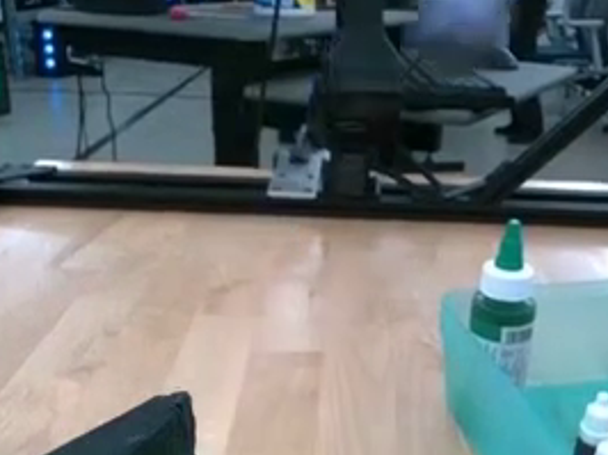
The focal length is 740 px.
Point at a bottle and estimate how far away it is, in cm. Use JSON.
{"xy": [504, 307], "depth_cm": 39.6}
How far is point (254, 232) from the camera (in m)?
0.708
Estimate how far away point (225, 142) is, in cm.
113.1
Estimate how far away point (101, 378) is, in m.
0.454
